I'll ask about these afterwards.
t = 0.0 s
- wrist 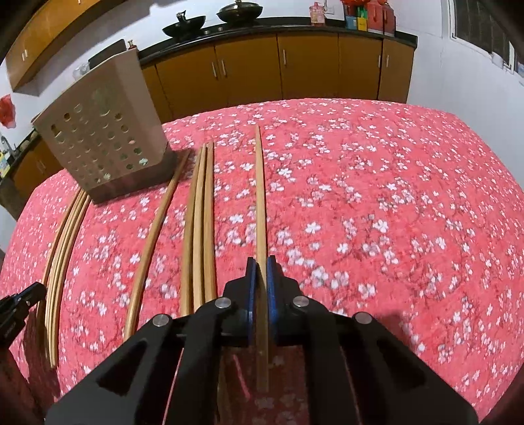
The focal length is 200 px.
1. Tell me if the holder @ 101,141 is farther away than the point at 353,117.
No
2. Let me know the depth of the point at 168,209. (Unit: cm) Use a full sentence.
From the lens, the point at 168,209 is about 17.2 centimetres away.
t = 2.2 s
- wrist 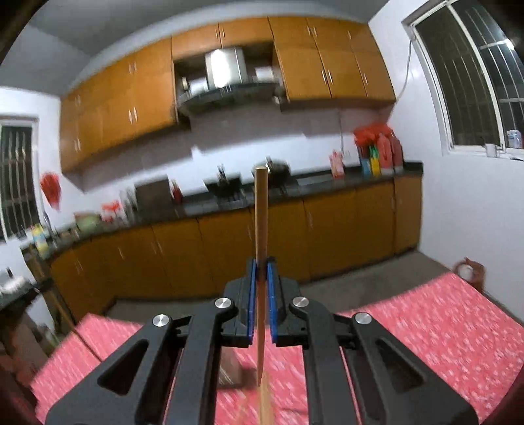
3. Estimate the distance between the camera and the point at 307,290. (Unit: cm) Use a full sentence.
The distance between the lens and the point at 307,290 is 145.2 centimetres.
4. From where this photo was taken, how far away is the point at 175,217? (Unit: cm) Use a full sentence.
By my estimate, the point at 175,217 is 135.4 centimetres from the camera.
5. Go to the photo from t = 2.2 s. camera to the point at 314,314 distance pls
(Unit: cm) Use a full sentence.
The point at 314,314 is at a depth of 6.9 centimetres.
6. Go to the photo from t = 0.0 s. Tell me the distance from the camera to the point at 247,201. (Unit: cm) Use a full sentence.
The point at 247,201 appears at a camera distance of 16.7 centimetres.
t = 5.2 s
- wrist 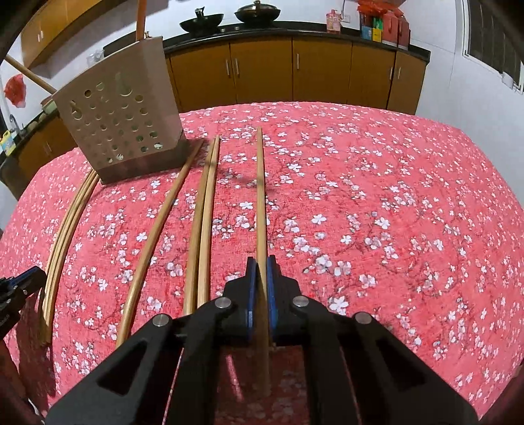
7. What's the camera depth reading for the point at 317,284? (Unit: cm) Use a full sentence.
The point at 317,284 is at a depth of 11.8 centimetres.
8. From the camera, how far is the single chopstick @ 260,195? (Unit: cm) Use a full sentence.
The single chopstick @ 260,195 sits 16.6 centimetres from the camera.
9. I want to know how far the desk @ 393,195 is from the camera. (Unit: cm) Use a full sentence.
The camera is separated from the desk @ 393,195 by 16.2 centimetres.
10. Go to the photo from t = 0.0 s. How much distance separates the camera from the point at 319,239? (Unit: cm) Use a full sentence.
By my estimate, the point at 319,239 is 13.7 centimetres from the camera.
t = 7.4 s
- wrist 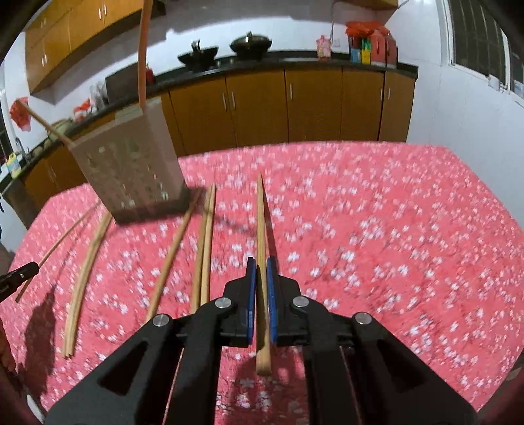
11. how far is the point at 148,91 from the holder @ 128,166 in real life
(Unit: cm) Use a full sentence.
The real-world distance between the holder @ 128,166 and the point at 148,91 is approximately 123.7 centimetres.
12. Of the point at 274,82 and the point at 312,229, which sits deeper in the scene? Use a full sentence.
Between the point at 274,82 and the point at 312,229, the object deeper in the scene is the point at 274,82.
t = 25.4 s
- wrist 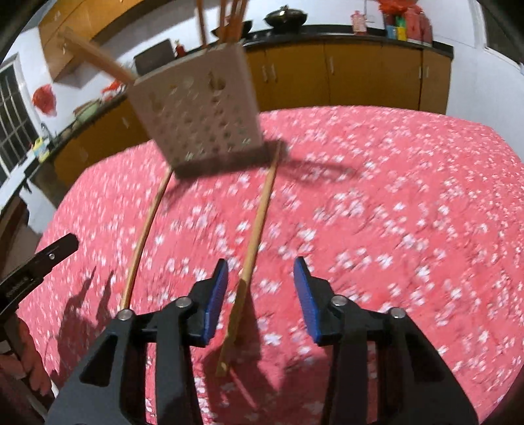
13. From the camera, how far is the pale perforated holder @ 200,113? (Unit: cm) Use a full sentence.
The camera sees the pale perforated holder @ 200,113 at a depth of 18.4 centimetres.
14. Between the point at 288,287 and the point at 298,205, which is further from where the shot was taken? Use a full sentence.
Of the point at 298,205 and the point at 288,287, the one farther from the camera is the point at 298,205.
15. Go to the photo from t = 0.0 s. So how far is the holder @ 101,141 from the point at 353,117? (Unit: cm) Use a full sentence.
Measured in 3D, the distance from the holder @ 101,141 to the point at 353,117 is 31.3 centimetres.
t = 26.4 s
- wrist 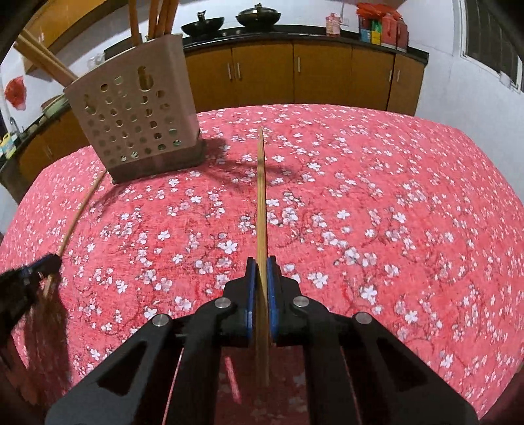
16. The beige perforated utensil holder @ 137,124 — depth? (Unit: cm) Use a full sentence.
In this image, the depth of the beige perforated utensil holder @ 137,124 is roughly 15.9 centimetres.
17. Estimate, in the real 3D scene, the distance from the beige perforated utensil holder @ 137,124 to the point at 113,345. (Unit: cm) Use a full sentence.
In the real scene, the beige perforated utensil holder @ 137,124 and the point at 113,345 are separated by 19.5 centimetres, point to point.
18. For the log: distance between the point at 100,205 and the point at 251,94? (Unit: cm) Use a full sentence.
The direct distance between the point at 100,205 and the point at 251,94 works out to 123.4 centimetres.
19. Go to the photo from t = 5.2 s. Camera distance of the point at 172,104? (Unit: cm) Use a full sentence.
The estimated depth of the point at 172,104 from the camera is 18.0 centimetres.
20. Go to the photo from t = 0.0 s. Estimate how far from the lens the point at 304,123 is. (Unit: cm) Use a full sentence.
By my estimate, the point at 304,123 is 24.3 centimetres from the camera.
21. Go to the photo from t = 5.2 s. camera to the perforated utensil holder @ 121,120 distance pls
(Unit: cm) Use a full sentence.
The estimated depth of the perforated utensil holder @ 121,120 from the camera is 14.9 centimetres.
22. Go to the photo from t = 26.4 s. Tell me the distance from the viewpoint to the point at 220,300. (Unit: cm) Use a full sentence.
The distance from the camera to the point at 220,300 is 7.4 centimetres.
